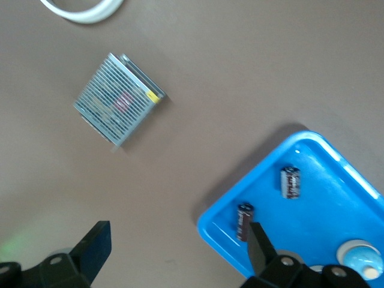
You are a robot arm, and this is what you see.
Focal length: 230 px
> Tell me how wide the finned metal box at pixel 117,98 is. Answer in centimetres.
That'd be about 10.5 centimetres.
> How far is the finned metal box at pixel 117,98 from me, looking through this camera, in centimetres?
About 36.8 centimetres.
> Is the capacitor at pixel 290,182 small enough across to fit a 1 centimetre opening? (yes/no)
no
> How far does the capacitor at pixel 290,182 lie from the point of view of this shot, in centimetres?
Depth: 36.9 centimetres.
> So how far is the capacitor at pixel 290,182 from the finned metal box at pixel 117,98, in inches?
Approximately 12.0 inches.
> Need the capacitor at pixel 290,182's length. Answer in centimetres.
Roughly 5.1 centimetres at its longest.
